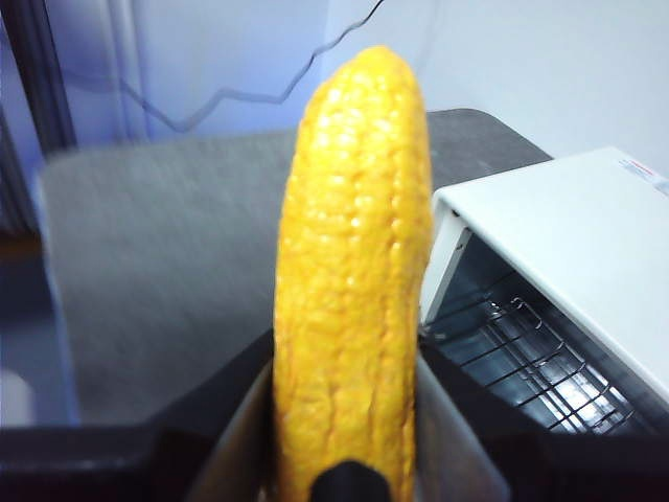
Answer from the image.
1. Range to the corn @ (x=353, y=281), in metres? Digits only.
0.091
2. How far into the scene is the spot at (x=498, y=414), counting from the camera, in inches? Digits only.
3.4
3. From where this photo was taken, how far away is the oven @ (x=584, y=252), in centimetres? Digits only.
29.5
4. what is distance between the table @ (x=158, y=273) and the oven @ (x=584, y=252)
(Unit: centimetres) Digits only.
39.7
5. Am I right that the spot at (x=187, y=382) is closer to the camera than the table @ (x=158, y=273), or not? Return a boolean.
true
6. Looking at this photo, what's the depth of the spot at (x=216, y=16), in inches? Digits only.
39.1
